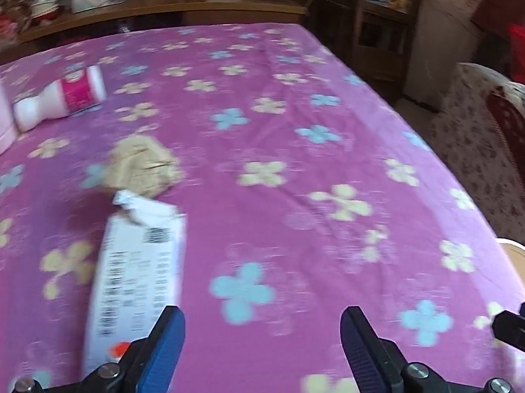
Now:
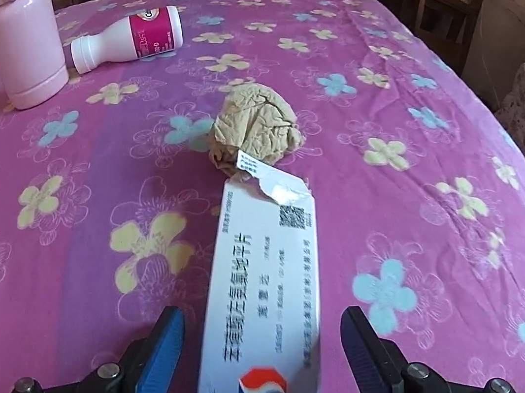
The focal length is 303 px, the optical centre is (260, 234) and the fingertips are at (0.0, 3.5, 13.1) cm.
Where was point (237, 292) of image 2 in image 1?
[110, 291]
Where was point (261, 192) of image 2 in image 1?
[133, 219]
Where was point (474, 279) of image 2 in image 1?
[341, 274]
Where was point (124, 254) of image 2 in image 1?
[50, 272]
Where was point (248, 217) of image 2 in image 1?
[124, 238]
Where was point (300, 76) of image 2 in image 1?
[197, 116]
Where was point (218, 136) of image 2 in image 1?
[105, 182]
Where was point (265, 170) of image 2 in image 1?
[140, 203]
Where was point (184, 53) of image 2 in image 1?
[106, 106]
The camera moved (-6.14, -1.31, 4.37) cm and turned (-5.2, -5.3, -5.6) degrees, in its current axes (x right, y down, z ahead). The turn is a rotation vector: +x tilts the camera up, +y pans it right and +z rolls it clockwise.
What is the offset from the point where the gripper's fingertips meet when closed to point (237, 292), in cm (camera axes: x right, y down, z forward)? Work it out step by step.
Match in image 1: (110, 291)
Lens distortion: too large to triangulate
Depth ≈ 11.8 cm
Right of the camera = (x − centre x) × depth ÷ focal length = (237 − 260) × 11.8 ÷ 303 = -0.9 cm
Down from the camera = (y − centre y) × depth ÷ focal length = (292 − 234) × 11.8 ÷ 303 = 2.3 cm
From the fingertips = (right, down, depth) − fingertips = (-0.9, 2.3, 11.8) − (0.0, 3.5, 13.1) = (-0.9, -1.2, -1.3) cm
Between the fingers? maybe
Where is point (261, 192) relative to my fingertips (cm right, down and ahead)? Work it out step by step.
Match in image 1: (133, 219)
Lens distortion: too large to triangulate
Depth ≈ 14.4 cm
Right of the camera = (x − centre x) × depth ÷ focal length = (261 − 260) × 14.4 ÷ 303 = 0.0 cm
Down from the camera = (y − centre y) × depth ÷ focal length = (192 − 234) × 14.4 ÷ 303 = -2.0 cm
From the fingertips = (right, down, depth) − fingertips = (0.0, -2.0, 14.4) − (0.0, 3.5, 13.1) = (0.0, -5.5, 1.3) cm
Between the fingers? no
